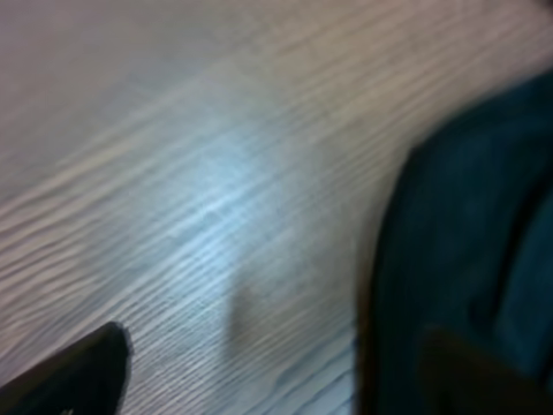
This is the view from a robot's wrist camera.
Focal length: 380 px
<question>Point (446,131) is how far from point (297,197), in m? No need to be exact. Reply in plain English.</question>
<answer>A string stretched from point (297,197) to point (446,131) would measure 0.09 metres.</answer>
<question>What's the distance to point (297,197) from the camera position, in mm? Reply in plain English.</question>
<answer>From the viewpoint of this photo, point (297,197) is 210 millimetres away.</answer>
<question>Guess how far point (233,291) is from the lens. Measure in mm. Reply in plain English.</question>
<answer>In this image, the depth of point (233,291) is roughly 206 millimetres.</answer>
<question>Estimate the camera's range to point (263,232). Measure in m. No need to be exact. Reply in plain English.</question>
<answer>The distance between the lens and point (263,232) is 0.21 metres.</answer>
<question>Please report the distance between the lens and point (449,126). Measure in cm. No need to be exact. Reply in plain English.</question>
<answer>Point (449,126) has a depth from the camera of 21 centimetres.</answer>
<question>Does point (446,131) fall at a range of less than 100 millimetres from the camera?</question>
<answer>no</answer>
